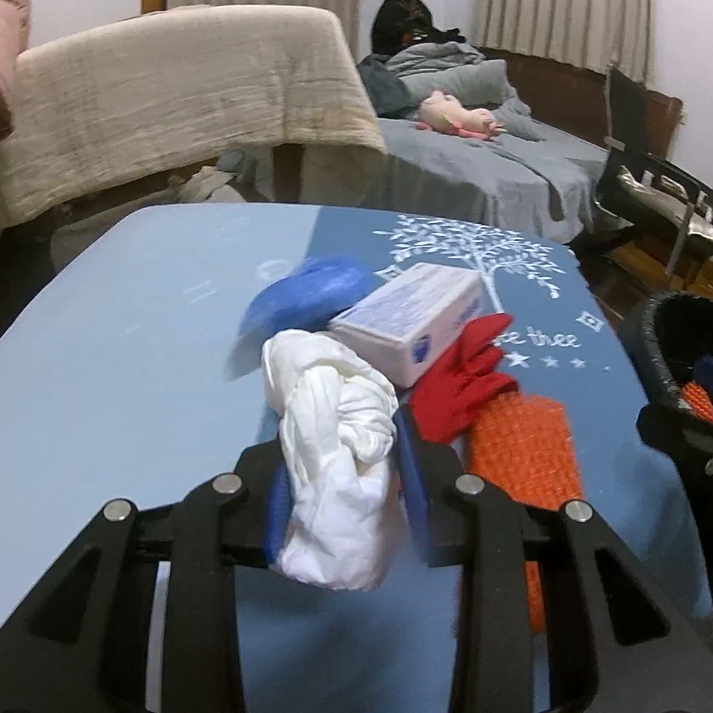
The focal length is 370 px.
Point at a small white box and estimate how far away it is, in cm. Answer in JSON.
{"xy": [410, 319], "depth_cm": 21.2}
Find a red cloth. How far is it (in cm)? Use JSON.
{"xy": [447, 398], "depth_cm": 19.1}
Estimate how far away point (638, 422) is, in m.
0.105
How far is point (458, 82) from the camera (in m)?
1.343
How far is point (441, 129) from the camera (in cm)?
113.0
